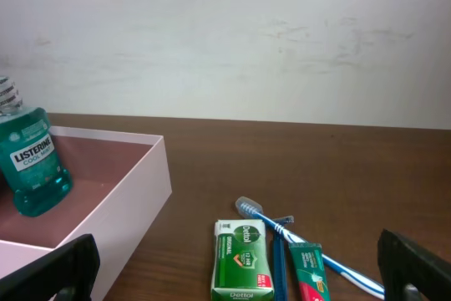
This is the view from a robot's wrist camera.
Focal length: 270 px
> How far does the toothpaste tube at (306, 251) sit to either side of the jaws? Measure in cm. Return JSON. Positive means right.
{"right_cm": 8.0}
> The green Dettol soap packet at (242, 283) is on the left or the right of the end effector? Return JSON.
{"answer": "right"}
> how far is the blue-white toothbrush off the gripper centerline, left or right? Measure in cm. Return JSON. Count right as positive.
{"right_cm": 2.6}
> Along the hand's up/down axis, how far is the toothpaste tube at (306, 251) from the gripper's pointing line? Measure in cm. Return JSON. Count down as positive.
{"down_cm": 14.2}
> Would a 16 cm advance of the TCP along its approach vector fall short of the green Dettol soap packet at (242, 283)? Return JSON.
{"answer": false}
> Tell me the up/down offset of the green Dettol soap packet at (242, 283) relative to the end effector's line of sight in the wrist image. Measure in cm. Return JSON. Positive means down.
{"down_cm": 13.3}
